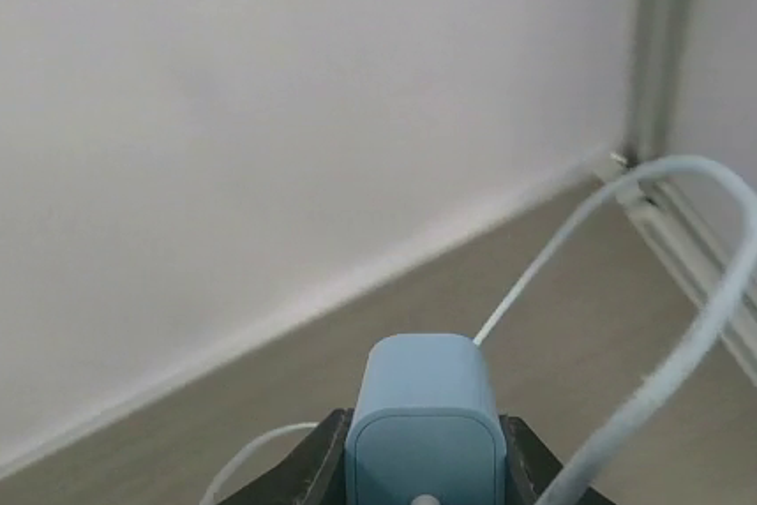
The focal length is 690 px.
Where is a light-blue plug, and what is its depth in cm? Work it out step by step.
Location: (426, 431)
Edges: (346, 474), (503, 474)
Apparent size = 503 - 346 = 157 px
Physical size: about 2.6 cm
Distance from the camera = focal length * physical size / apparent size = 690 * 2.6 / 157 = 11.4 cm
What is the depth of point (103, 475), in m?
0.538
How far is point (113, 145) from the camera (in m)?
0.365
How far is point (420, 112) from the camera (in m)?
0.447
